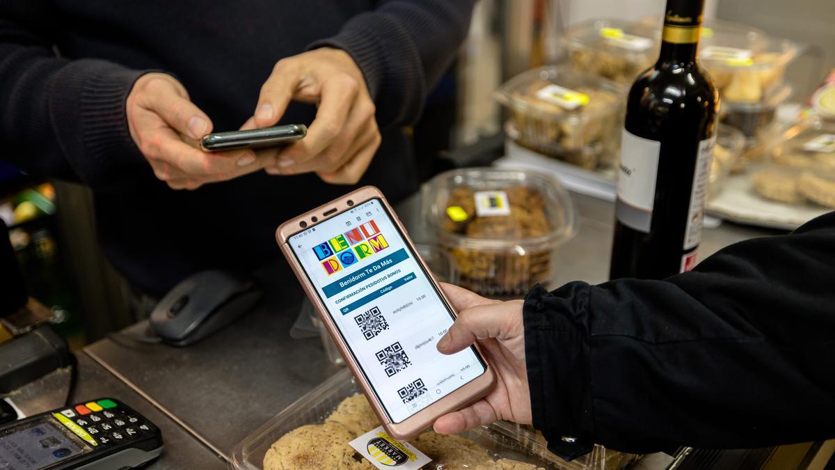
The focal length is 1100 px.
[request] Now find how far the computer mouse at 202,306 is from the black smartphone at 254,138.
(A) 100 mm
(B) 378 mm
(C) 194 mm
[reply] (C) 194 mm
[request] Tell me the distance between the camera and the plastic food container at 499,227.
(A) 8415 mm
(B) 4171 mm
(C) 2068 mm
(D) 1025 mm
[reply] (D) 1025 mm
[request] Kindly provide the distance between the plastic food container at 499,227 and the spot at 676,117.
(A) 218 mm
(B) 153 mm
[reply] (A) 218 mm
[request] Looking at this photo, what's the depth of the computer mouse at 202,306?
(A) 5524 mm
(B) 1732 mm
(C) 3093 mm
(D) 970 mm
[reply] (D) 970 mm
